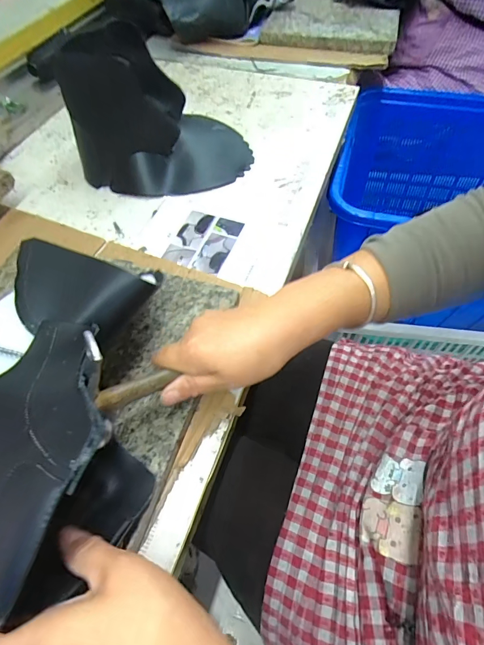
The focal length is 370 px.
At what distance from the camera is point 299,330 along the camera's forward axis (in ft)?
0.96

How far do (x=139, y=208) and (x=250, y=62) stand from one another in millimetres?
505

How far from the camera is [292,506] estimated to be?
397 millimetres

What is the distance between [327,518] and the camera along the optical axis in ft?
1.27

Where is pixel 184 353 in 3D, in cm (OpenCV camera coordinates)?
(-4.6, 2.5, 29.6)

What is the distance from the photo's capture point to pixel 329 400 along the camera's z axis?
1.494ft

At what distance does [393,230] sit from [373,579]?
0.32 m

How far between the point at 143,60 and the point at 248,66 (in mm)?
365

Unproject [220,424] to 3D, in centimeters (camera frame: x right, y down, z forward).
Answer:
(-2.2, 10.1, 36.4)

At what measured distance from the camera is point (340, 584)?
1.136 feet

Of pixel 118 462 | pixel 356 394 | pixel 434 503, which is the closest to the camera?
pixel 434 503

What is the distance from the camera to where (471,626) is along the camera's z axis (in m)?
0.18

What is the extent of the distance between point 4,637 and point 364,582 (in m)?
0.28

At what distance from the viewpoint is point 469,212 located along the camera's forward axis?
330mm

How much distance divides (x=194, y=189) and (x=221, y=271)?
0.18m

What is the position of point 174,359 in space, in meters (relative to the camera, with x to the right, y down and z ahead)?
(-0.056, 0.030, 0.301)

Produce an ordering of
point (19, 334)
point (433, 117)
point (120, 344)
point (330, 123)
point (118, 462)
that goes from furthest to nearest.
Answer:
point (433, 117)
point (330, 123)
point (120, 344)
point (118, 462)
point (19, 334)

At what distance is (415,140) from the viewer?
1.03 metres

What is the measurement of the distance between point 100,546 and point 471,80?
132.2 cm

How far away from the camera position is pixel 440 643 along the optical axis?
23.1 centimetres

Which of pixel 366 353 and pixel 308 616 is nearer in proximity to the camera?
pixel 308 616

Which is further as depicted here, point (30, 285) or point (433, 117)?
point (433, 117)

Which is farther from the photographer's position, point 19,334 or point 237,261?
point 237,261
